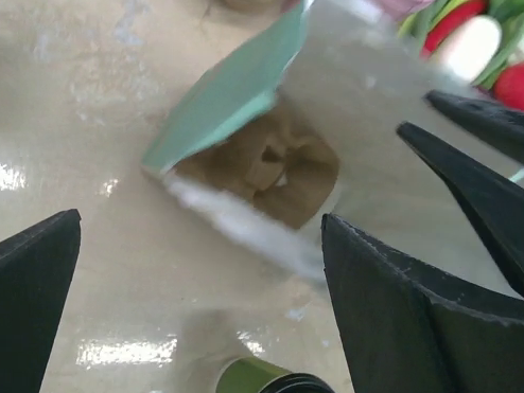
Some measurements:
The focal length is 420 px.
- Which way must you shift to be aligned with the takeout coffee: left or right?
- Right.
